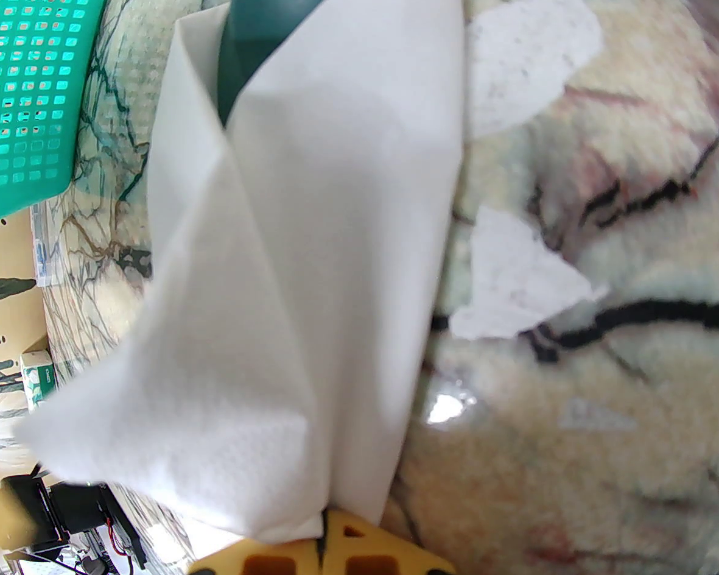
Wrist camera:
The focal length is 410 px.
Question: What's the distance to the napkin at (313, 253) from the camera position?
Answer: approx. 0.07 m

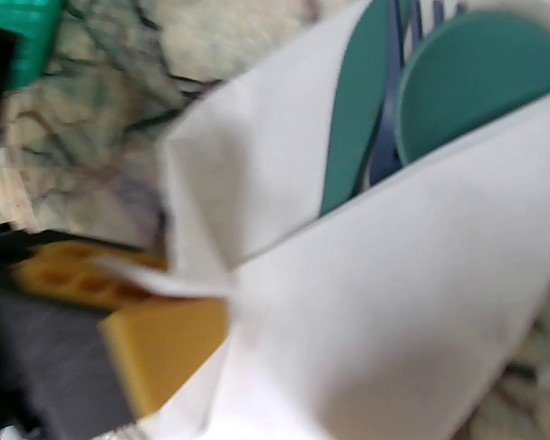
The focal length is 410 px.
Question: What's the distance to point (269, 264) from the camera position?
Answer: approx. 0.12 m

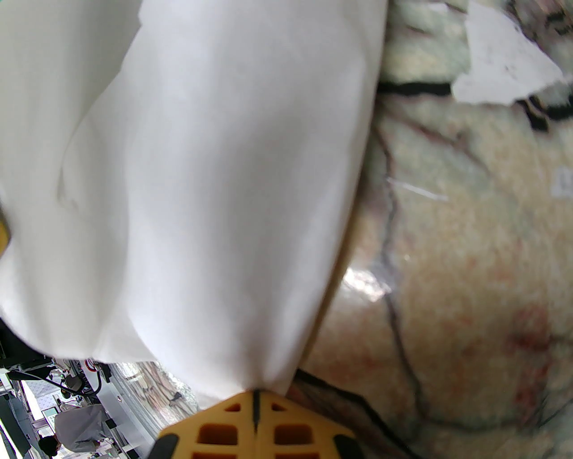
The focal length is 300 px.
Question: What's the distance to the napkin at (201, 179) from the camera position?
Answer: approx. 0.06 m

